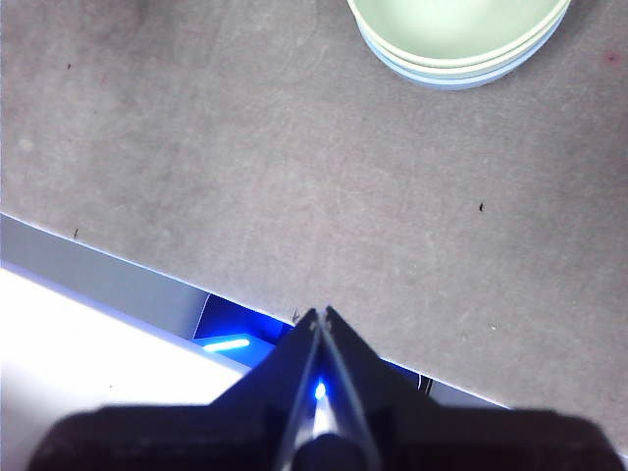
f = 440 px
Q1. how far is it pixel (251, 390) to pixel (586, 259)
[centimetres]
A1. 29.3

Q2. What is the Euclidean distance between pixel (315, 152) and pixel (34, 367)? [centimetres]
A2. 32.9

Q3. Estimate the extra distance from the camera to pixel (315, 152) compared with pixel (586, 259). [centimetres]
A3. 5.1

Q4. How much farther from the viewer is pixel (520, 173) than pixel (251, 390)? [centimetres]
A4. 23.3

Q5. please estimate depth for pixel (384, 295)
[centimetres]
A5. 33.5

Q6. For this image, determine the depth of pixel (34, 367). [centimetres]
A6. 41.3

